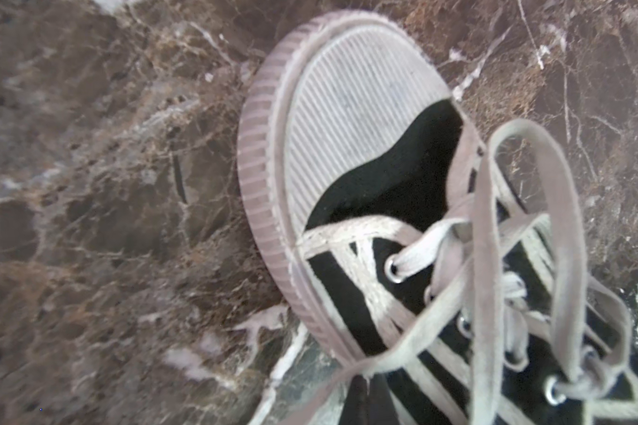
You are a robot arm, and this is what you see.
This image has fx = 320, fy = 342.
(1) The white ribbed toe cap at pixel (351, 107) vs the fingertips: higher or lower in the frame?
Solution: Higher.
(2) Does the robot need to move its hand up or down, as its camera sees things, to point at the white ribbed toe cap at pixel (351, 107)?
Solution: Up.
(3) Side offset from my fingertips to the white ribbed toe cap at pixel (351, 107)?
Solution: 0.3 centimetres to the left.
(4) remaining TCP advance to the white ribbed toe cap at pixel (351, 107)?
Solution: 4.4 centimetres.
